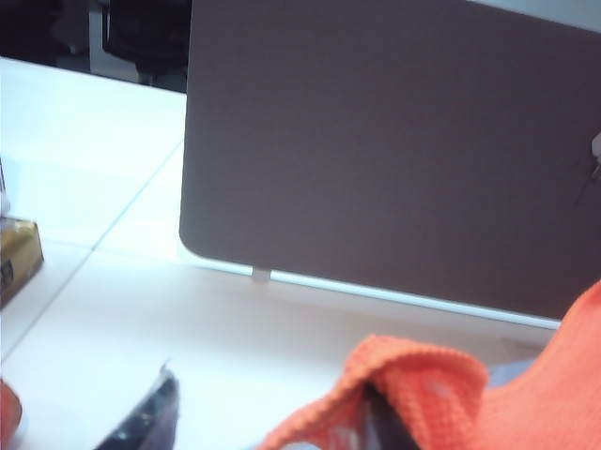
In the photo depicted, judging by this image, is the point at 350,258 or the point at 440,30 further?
the point at 350,258

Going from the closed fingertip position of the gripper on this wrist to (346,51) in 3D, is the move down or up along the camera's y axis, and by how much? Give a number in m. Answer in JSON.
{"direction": "up", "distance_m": 0.194}

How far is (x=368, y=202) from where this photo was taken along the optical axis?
0.459m

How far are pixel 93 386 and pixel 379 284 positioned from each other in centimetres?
31.7

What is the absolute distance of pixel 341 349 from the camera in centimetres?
45.4

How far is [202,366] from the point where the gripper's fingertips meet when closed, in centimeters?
33.1

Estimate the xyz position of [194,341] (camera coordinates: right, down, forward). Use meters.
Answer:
(-0.112, 0.114, 0.422)

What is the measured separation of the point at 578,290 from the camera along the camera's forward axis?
0.519 m

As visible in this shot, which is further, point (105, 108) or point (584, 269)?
point (105, 108)

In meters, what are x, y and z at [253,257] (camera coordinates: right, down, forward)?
(-0.065, 0.037, 0.499)

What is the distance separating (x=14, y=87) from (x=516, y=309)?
41.51 inches

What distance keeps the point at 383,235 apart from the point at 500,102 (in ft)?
0.582

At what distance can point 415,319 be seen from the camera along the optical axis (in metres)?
0.522

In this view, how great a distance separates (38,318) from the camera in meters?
0.408

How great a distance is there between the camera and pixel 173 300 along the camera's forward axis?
466 millimetres

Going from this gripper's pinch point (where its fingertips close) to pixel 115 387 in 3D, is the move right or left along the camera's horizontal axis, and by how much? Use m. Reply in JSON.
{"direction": "left", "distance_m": 0.154}

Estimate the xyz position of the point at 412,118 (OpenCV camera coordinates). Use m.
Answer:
(0.100, -0.104, 0.410)

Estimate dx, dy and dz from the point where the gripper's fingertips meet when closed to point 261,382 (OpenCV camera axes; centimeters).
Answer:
(-3.4, 10.8, 30.1)

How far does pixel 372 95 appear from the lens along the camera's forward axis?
400 millimetres

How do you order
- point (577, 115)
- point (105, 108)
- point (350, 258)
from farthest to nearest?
1. point (105, 108)
2. point (350, 258)
3. point (577, 115)

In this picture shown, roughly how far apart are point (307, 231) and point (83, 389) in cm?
25.8

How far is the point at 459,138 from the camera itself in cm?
42.1

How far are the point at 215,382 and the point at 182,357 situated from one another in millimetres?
42

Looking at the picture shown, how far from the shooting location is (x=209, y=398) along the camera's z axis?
1.217 feet

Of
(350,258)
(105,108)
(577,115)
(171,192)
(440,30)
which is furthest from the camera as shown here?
(105,108)

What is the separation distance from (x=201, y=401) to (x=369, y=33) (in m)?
0.350
